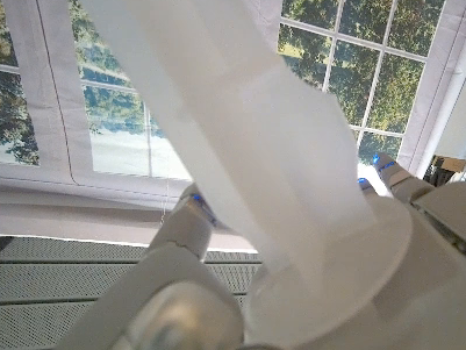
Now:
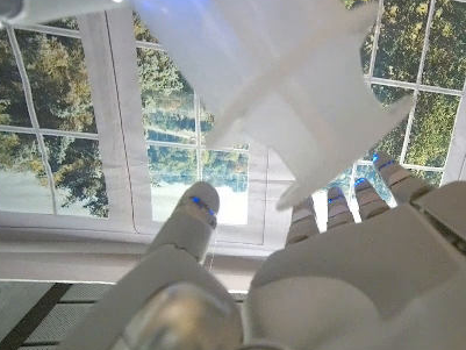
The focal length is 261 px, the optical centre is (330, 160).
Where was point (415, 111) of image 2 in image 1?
[379, 73]
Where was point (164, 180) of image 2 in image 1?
[106, 128]
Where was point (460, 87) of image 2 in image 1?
[425, 53]
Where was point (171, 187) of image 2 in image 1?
[114, 135]
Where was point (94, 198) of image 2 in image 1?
[20, 142]
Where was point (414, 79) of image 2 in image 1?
[380, 40]
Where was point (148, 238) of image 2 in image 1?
[89, 192]
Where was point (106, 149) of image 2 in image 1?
[31, 86]
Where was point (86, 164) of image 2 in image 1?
[6, 102]
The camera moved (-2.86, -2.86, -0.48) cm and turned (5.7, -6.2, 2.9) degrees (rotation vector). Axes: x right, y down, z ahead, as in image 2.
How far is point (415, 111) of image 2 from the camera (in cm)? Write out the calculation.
Same point in image 1: (379, 73)
Lens distortion: small, but non-square pixels can throw off triangulation
Depth ≈ 66.5 cm
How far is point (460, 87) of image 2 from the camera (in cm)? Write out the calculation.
Same point in image 1: (425, 53)
Lens distortion: small, but non-square pixels can throw off triangulation
Depth ≈ 66.9 cm
